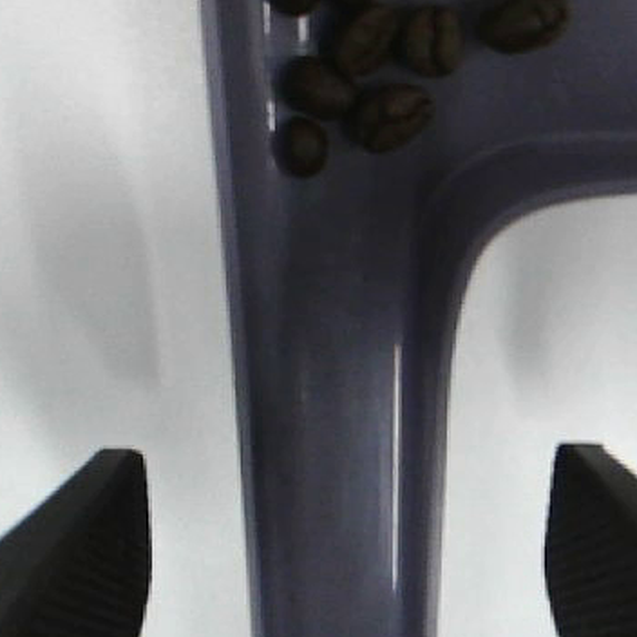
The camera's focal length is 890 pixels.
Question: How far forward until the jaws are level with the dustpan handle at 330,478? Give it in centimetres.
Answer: 5.4 centimetres forward.

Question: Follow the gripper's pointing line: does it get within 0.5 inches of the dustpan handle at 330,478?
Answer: Nope

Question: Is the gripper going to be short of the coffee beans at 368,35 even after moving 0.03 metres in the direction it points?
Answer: Yep

